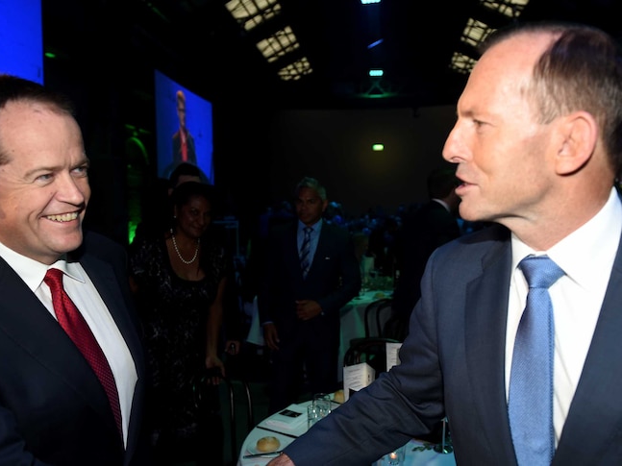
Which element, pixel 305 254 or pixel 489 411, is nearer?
pixel 489 411

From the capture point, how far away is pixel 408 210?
12373mm

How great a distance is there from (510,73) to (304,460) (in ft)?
3.23

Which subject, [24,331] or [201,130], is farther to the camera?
[201,130]

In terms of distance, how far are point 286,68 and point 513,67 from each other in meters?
15.2

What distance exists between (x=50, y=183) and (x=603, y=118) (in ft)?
4.01

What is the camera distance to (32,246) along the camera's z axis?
4.04 ft

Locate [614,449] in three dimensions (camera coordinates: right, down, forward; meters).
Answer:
(0.55, 0.39, 0.90)

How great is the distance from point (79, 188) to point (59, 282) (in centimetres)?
27

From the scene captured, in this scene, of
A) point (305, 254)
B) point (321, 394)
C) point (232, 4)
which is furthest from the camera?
point (232, 4)

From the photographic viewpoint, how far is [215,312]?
3.09m

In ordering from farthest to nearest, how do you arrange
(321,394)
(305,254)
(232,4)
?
(232,4) > (305,254) > (321,394)

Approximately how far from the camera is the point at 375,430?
1.28 m

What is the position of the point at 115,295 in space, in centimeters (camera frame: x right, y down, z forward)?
(-62, 20, 156)

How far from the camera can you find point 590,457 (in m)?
0.91

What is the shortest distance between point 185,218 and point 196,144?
696 cm

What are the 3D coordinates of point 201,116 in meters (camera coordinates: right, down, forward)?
(-2.24, -2.38, 10.06)

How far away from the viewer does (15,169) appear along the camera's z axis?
1.12 m

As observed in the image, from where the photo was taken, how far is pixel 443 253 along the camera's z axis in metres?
1.28

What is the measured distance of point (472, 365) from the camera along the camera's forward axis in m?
1.09

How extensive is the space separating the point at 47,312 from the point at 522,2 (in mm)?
12257

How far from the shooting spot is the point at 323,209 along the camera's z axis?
3897mm
